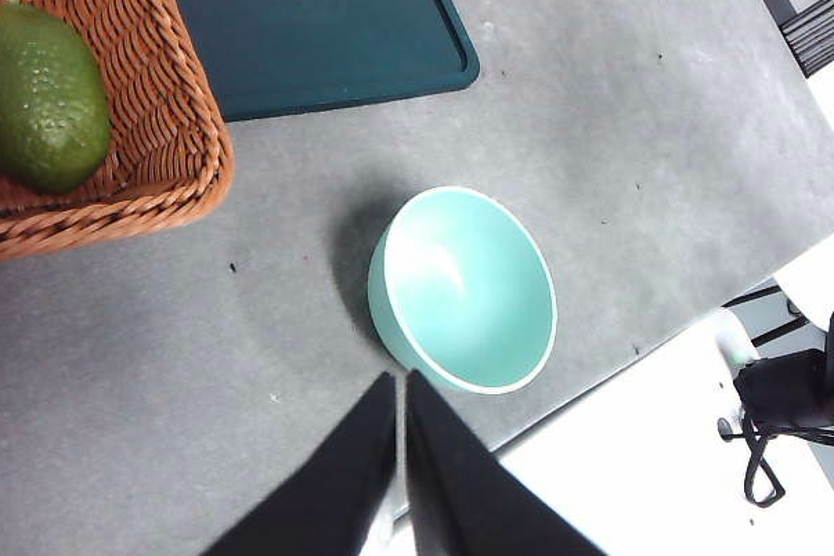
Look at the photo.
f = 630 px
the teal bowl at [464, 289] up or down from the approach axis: Down.
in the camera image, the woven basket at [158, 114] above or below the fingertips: Above.
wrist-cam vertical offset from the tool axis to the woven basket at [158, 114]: Up 2.2cm.
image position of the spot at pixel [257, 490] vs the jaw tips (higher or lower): Lower.
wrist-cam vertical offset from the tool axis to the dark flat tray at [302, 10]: Up 6.7cm.
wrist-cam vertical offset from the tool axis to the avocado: Up 3.7cm.
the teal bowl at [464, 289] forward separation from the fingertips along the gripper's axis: 27.6cm.
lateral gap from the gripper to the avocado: Left 14.7cm.
